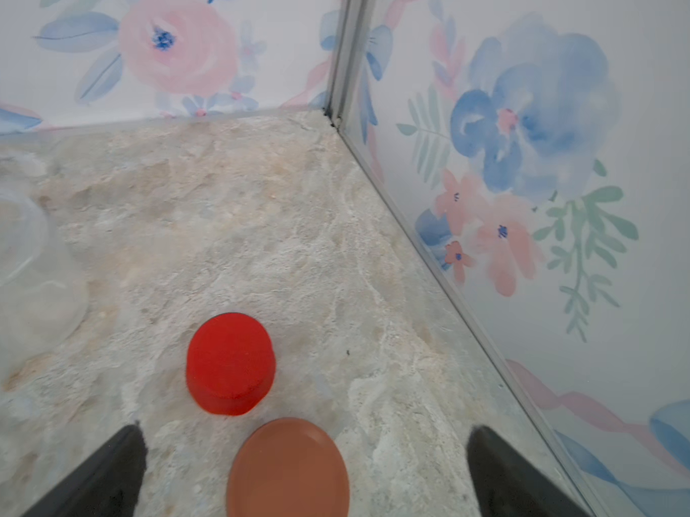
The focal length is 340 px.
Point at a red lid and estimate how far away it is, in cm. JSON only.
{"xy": [230, 362], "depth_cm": 25.7}
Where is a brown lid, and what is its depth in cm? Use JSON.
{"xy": [287, 482], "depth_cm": 22.7}
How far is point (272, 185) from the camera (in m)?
0.422
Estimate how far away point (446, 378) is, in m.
0.309
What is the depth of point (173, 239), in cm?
35.2
